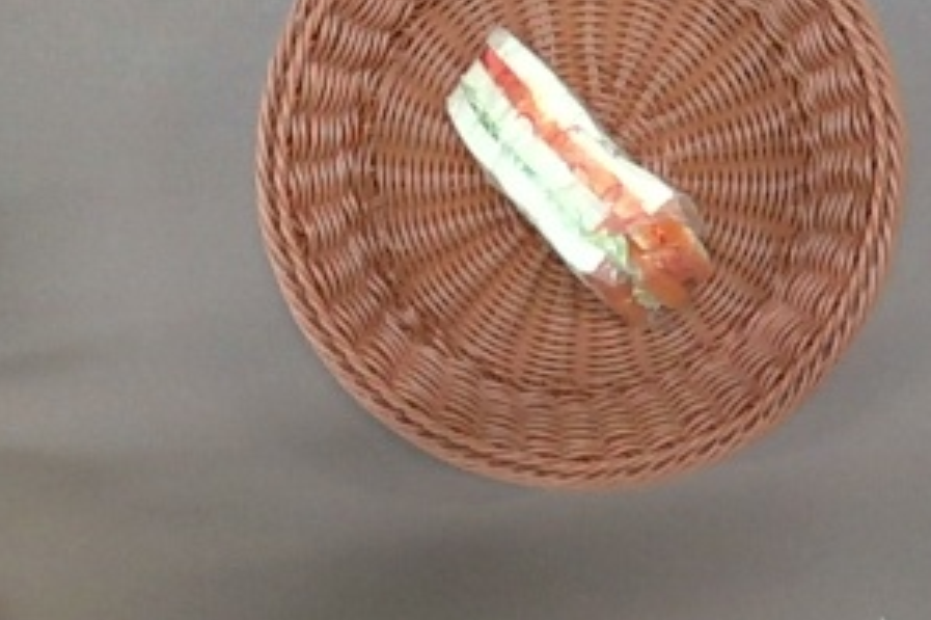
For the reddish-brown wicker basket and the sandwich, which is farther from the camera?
reddish-brown wicker basket
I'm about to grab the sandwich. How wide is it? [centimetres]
4.8
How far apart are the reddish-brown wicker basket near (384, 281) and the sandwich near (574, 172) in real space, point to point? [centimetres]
14.0
